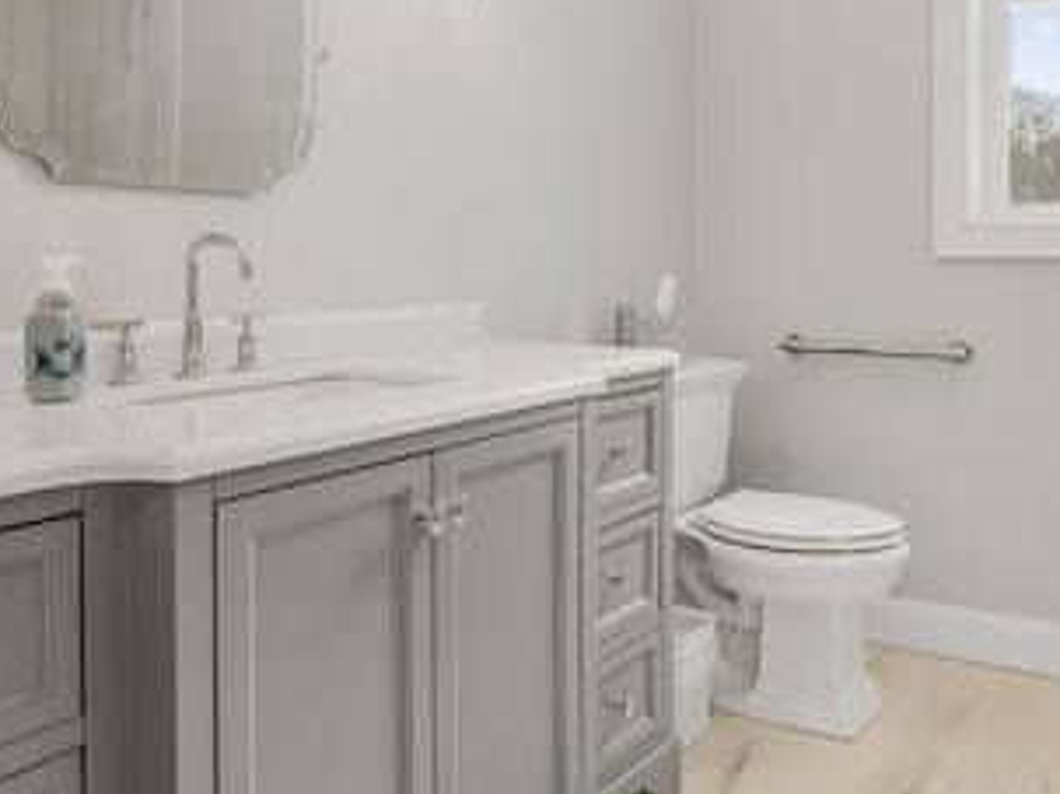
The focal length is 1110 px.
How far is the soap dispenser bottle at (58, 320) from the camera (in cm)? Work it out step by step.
Edge pixels: (55, 257), (55, 403)
Physical span ≈ 18.9 cm
Apparent span = 403 - 257 = 146 px
Depth = focal length * physical span / apparent span = 1110 * 18.9 / 146 = 143.7 cm
